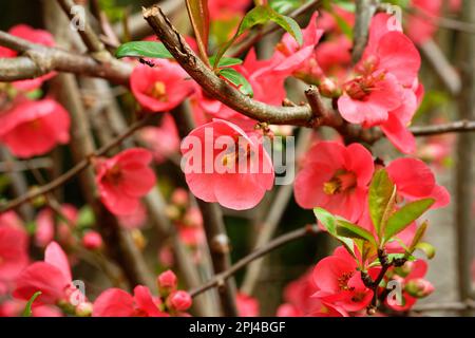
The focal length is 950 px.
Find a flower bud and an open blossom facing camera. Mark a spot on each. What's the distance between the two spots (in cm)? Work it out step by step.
Flower bud: at (419, 287), depth ≈ 40.6 cm
Open blossom facing camera: at (384, 85), depth ≈ 38.1 cm
Gap across the image ≈ 8.7 cm
Depth gap = 40.6 - 38.1 = 2.5 cm
Total distance = √(gap across the image² + depth gap²) = √(8.7² + 2.5²) = 9.1 cm
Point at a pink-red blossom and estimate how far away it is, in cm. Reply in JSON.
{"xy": [226, 166], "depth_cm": 36.2}
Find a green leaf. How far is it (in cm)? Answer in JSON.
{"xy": [262, 19], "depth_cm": 35.1}
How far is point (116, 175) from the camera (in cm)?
45.8
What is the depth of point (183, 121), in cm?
44.8
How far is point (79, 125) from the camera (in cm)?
54.2
